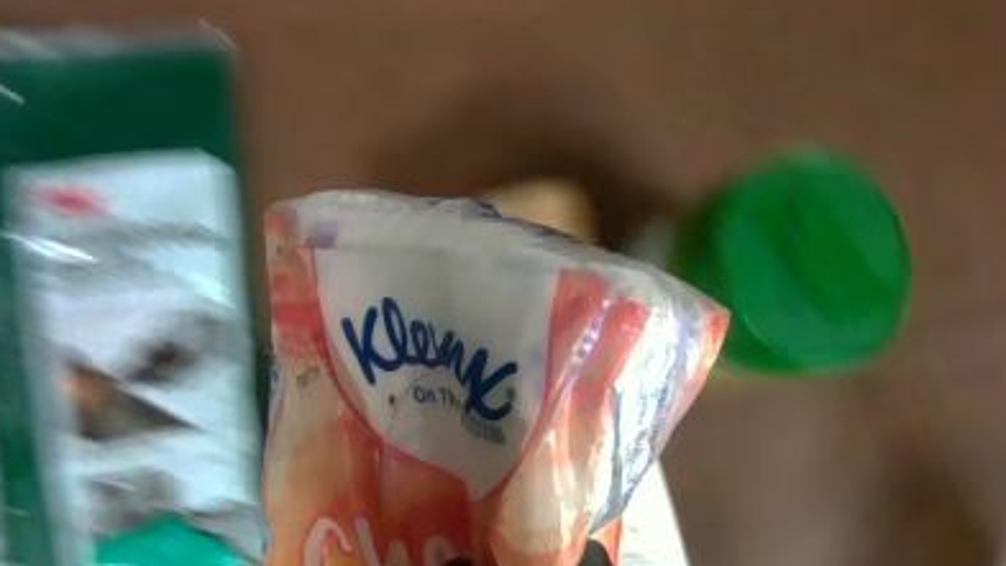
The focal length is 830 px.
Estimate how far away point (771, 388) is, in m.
0.33
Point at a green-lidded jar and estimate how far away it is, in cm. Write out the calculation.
Pixel: (789, 244)
Opposite edges: (743, 178), (859, 365)
Size in pixels = √((859 − 743)² + (365 − 178)²) = 220 px
True size ≈ 6.6 cm
Distance = focal length × true size / size in pixels = 830 × 6.6 / 220 = 24.9 cm
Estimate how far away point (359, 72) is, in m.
0.30
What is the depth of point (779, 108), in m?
0.35
